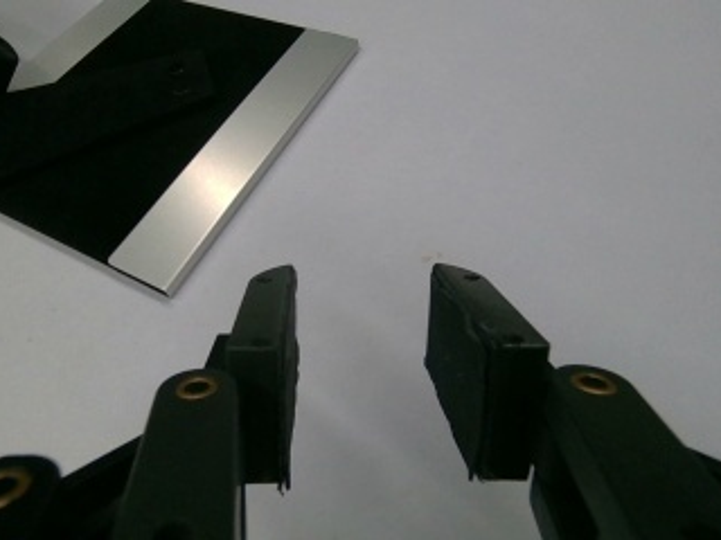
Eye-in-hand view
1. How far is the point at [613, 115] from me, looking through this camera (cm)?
Roughly 21.7 cm.
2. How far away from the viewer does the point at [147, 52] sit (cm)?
Around 24.5 cm.
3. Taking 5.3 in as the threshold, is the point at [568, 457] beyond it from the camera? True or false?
false
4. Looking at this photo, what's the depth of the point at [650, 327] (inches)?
Estimated at 6.5 in.
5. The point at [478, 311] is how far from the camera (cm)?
That's 8.2 cm.
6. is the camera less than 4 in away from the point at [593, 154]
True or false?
false
